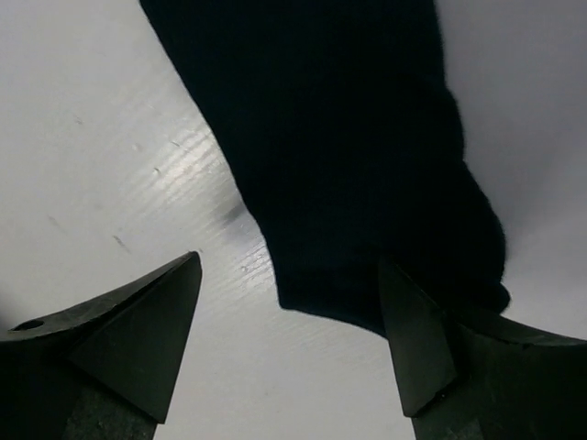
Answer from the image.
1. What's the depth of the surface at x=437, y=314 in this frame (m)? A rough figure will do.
0.09m
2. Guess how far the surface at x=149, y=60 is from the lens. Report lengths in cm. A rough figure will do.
14cm
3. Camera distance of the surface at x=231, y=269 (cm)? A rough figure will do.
18cm
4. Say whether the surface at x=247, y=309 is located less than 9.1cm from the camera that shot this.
No
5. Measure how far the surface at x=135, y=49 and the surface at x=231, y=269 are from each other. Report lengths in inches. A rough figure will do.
4in
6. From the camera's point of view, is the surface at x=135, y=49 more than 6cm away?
Yes
